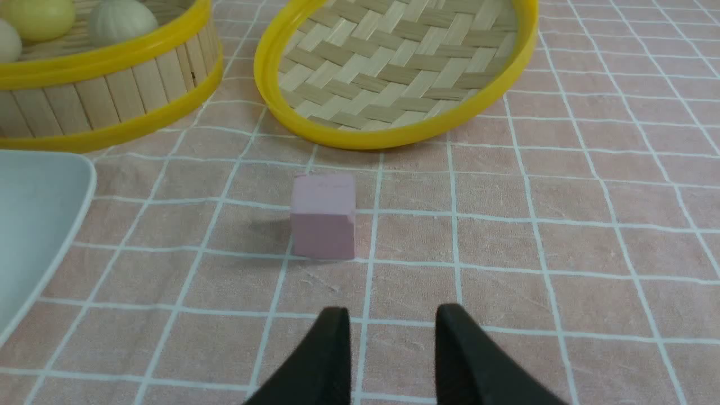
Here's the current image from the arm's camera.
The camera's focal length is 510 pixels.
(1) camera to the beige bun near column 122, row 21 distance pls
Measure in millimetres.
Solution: About 375 millimetres from the camera.
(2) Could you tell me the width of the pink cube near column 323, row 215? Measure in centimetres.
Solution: That'd be about 3.4 centimetres.
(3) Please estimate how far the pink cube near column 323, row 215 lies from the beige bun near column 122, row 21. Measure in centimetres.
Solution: Around 24.0 centimetres.
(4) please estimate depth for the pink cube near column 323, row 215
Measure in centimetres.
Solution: 26.2 centimetres or so.
